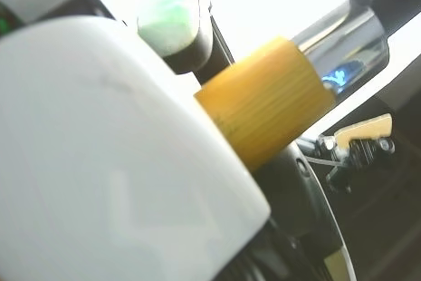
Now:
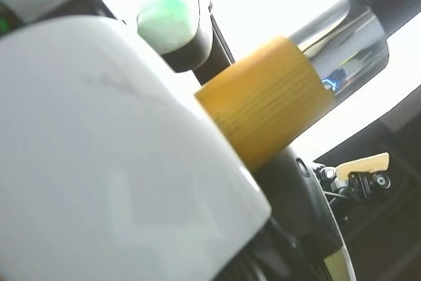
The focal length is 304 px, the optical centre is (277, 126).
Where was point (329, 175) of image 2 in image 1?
[329, 146]
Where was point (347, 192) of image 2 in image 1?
[348, 161]
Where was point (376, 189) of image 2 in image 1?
[379, 154]
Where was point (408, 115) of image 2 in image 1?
[408, 92]
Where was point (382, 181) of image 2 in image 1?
[385, 146]
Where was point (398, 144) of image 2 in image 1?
[399, 122]
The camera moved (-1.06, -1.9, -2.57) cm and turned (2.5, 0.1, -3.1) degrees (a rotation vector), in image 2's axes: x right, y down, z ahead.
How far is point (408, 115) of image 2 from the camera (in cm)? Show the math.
Match in image 1: (408, 92)
Lens distortion: small
Without the rotation = (408, 92) rotated by (-2.5, -0.1, 3.1) degrees = (408, 112)
Disparity in y = 112 - 115 = -3 px, too small to triangulate
Estimated depth: about 211.2 cm
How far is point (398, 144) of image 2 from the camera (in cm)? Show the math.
Match in image 1: (399, 122)
Lens distortion: small
Without the rotation = (399, 122) rotated by (-2.5, -0.1, 3.1) degrees = (398, 142)
Disparity in y = 142 - 144 = -2 px, too small to triangulate
Estimated depth: about 214.4 cm
